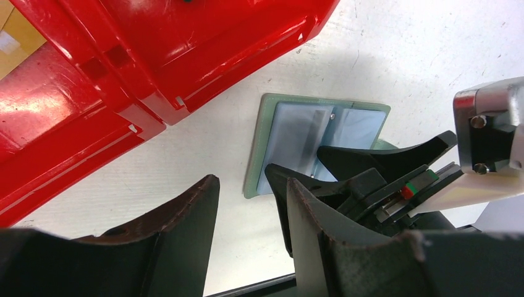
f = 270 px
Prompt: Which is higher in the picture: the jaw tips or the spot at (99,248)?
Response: the jaw tips

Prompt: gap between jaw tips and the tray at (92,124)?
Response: 3.9 in

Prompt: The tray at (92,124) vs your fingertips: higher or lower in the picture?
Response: higher

